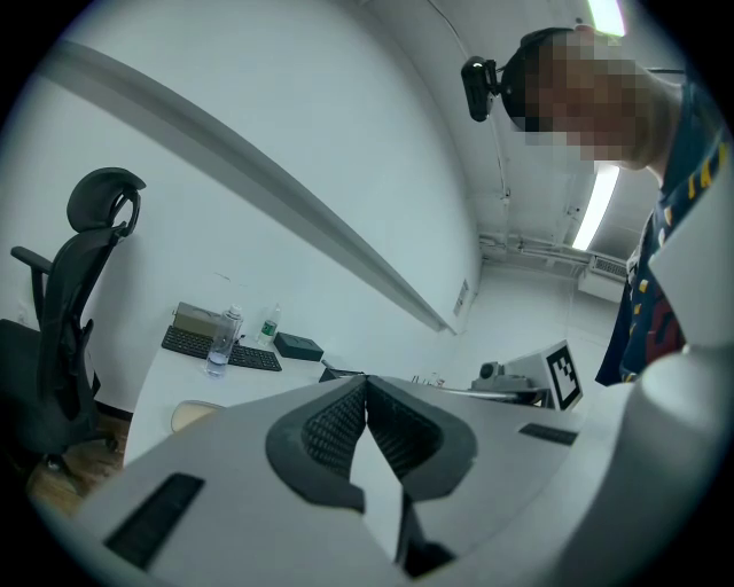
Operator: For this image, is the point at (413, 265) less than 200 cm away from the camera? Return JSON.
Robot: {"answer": true}
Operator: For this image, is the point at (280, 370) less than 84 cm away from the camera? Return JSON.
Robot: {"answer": true}
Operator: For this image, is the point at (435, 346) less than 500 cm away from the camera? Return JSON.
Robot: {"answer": true}
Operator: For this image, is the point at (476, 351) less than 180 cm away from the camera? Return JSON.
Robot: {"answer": false}
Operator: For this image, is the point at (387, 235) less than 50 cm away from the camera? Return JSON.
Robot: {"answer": false}
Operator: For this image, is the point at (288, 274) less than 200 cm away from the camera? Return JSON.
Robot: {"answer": true}
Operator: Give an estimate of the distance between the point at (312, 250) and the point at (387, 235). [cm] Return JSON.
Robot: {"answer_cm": 46}
